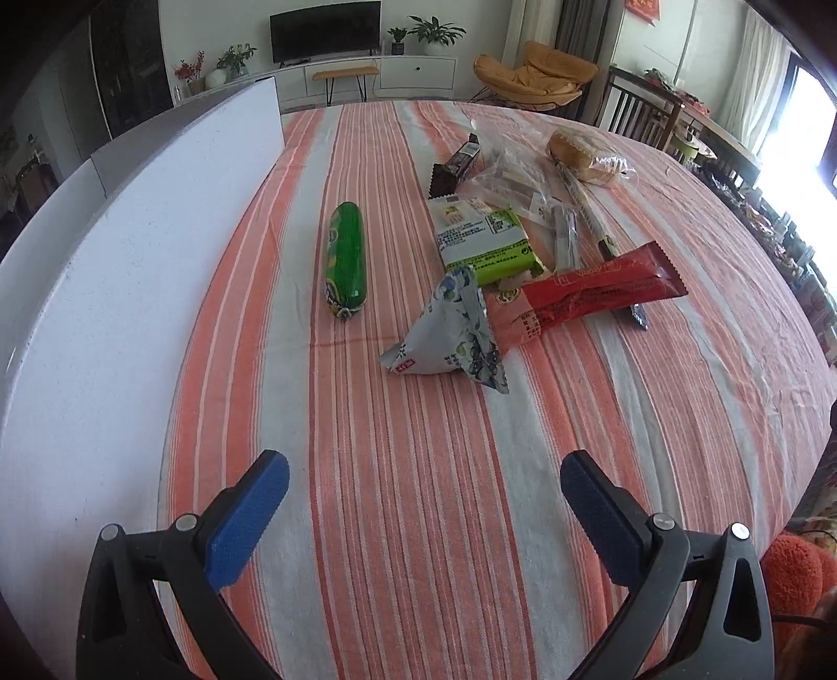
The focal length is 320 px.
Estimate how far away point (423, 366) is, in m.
0.153
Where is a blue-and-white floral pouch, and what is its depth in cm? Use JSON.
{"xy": [451, 332], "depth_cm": 13.8}
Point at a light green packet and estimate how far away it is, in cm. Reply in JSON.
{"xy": [485, 237], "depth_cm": 18.5}
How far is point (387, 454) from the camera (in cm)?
13.9
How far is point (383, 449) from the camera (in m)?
0.140
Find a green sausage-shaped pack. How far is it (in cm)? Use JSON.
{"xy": [345, 259], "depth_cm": 16.9}
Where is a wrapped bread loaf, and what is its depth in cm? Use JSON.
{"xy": [583, 155], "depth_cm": 25.8}
